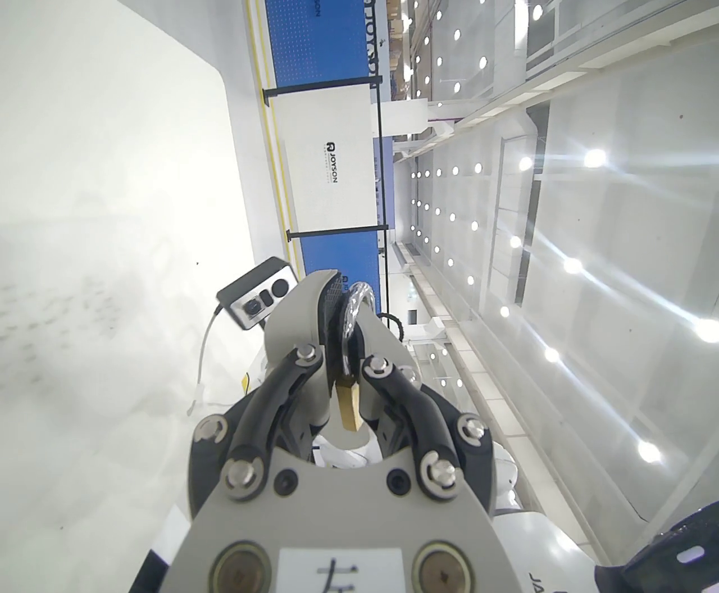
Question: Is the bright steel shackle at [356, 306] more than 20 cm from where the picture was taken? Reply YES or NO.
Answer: NO

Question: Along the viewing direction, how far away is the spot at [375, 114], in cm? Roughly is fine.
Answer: 288

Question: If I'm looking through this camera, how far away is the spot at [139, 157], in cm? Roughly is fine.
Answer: 30

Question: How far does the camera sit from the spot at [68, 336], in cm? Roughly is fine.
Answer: 22

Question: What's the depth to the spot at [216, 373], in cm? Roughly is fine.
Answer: 46

